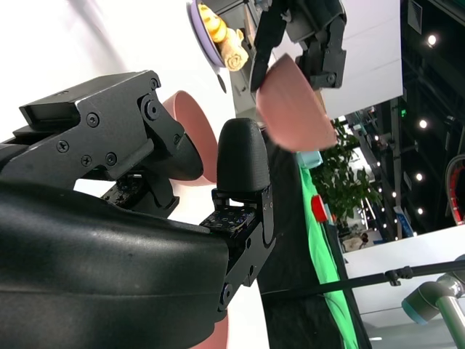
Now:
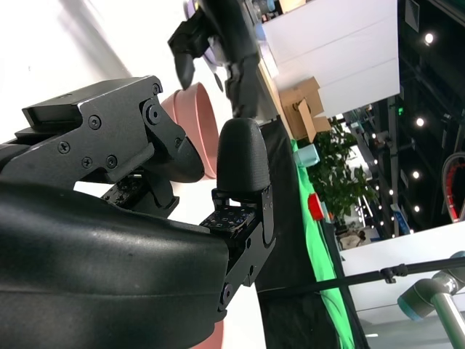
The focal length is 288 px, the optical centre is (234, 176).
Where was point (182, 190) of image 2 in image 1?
[182, 192]
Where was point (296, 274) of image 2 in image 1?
[299, 276]
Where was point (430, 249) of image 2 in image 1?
[434, 252]
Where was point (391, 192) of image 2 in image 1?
[394, 194]
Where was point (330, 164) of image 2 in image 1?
[332, 166]
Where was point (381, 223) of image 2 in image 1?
[384, 226]
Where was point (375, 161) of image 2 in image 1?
[378, 163]
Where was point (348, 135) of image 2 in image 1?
[351, 137]
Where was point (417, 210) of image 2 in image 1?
[420, 212]
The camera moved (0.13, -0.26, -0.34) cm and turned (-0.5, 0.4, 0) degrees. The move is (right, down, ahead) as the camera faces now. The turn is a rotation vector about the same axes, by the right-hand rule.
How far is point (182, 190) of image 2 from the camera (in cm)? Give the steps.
Same point in image 1: (182, 192)
Lens distortion: small
Corrected for the turn = (182, 192) rotated by (0.5, -0.4, 0) degrees = (180, 189)
Shift in x = 180 - 182 = -2 px, too small to triangulate
Depth ~ 39.3 cm
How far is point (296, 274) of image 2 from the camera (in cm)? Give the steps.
Same point in image 1: (299, 276)
Lens distortion: small
Corrected for the turn = (299, 276) rotated by (0.5, -0.4, 0) degrees = (297, 273)
Shift in x = 297 - 296 = 1 px, too small to triangulate
Depth ~ 91.0 cm
